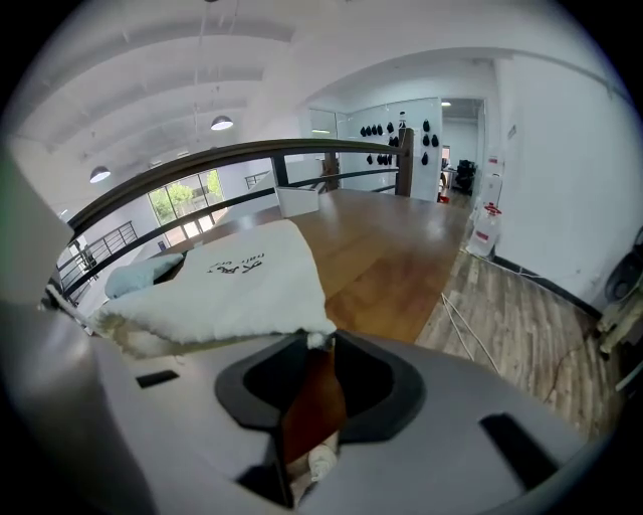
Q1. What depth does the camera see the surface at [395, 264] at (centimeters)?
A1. 20.0 cm

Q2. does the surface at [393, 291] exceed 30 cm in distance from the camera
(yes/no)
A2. no

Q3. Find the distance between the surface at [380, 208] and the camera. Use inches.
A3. 16.7 in

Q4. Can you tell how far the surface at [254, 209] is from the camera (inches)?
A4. 81.4 in

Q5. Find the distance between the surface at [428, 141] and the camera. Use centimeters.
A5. 236.6 cm

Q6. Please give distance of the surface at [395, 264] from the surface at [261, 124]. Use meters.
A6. 5.591 m

